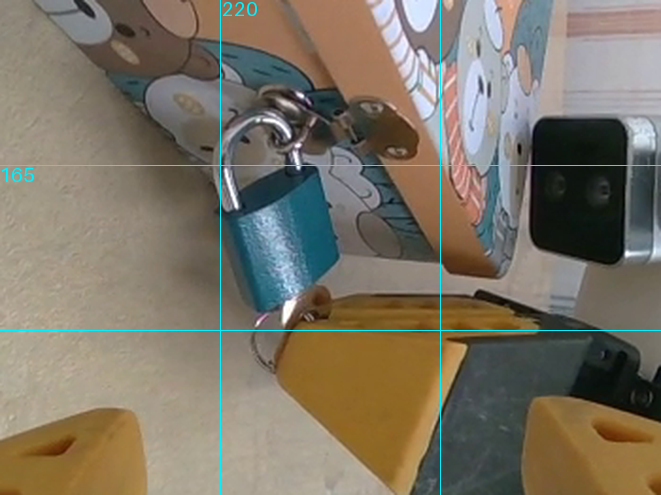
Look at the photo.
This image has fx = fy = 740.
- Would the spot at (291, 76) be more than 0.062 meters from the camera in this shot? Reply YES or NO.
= YES
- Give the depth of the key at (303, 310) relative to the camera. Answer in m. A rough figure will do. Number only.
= 0.18
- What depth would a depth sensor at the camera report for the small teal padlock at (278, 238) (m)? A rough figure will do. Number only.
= 0.16
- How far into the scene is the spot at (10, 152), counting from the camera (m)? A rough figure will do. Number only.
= 0.14
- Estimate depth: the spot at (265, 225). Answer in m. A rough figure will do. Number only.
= 0.16
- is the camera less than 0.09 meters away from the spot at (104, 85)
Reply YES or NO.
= NO
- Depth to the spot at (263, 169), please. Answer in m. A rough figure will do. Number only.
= 0.17
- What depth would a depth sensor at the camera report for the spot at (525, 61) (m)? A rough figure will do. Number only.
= 0.21
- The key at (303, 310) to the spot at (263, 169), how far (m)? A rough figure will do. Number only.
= 0.03
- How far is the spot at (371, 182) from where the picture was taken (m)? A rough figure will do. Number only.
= 0.17
